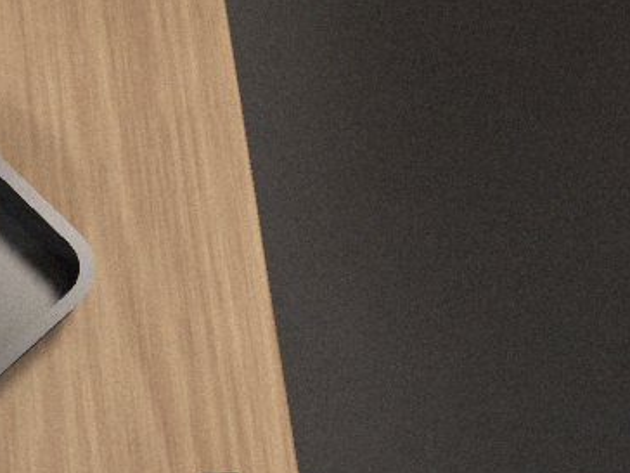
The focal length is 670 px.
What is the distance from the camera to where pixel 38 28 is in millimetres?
376

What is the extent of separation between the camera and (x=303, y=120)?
1029mm

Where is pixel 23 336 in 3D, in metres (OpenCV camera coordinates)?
(-0.124, 0.043, 0.294)

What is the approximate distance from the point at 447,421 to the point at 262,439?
0.437 metres

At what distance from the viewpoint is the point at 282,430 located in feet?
1.252

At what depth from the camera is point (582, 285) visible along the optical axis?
57.5 centimetres

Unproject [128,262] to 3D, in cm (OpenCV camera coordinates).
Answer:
(-10.0, 1.4, 36.7)

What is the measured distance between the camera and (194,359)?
1.212ft

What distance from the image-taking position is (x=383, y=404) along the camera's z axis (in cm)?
87.9

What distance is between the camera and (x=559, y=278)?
1.961 feet

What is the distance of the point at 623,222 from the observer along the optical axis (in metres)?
0.533

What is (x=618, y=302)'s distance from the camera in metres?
0.543

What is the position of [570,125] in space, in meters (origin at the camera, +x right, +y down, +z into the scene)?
(0.226, -0.098, 0.575)
